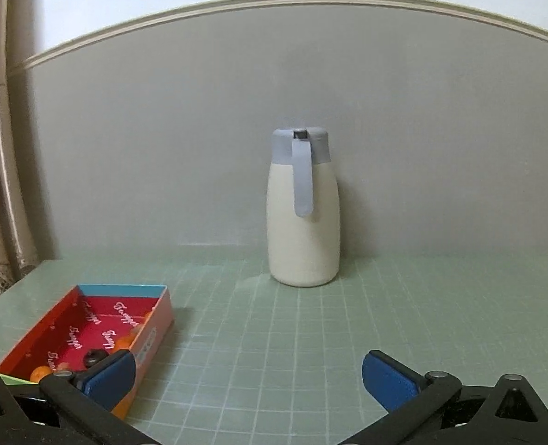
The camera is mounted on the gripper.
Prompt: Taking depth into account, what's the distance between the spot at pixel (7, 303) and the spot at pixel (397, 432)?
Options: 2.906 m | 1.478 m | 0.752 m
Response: 0.752 m

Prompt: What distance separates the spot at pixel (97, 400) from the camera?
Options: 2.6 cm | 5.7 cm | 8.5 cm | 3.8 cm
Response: 8.5 cm

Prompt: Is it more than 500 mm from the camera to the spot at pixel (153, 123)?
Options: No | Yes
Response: Yes

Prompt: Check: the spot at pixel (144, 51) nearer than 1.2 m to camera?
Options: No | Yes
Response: Yes

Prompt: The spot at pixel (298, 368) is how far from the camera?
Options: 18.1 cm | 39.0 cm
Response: 39.0 cm

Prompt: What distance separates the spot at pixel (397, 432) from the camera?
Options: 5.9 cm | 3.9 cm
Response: 5.9 cm

